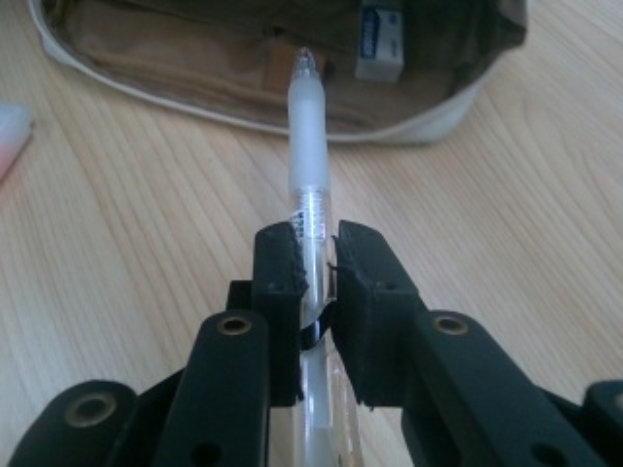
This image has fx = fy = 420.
Operator: Of the surface at (405, 329) and the surface at (514, 179), which has the smaller depth?
Robot: The surface at (405, 329)
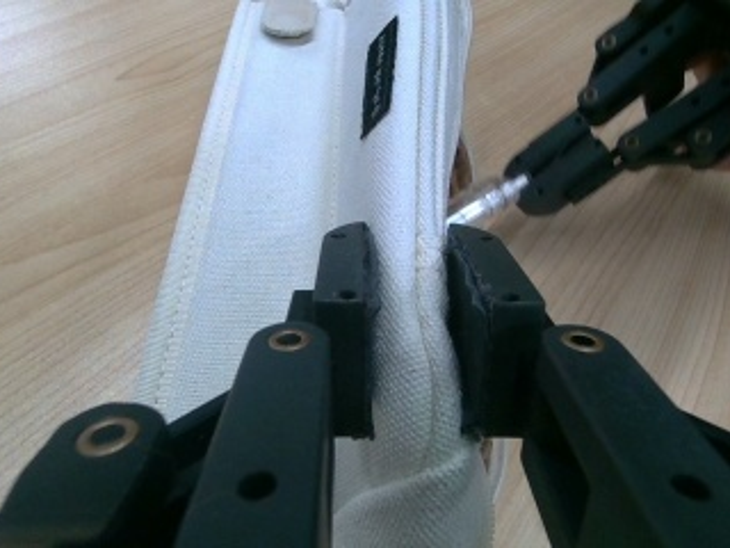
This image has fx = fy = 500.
Operator: Of the surface at (231, 409) and the surface at (509, 375), which has the smaller depth?
Robot: The surface at (231, 409)
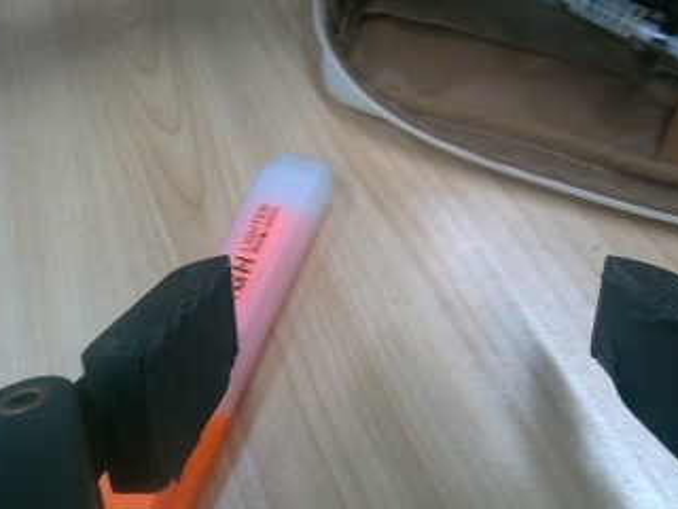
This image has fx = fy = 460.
Operator: Of the surface at (526, 365) and the surface at (509, 179), which has the smaller depth?
Robot: The surface at (526, 365)
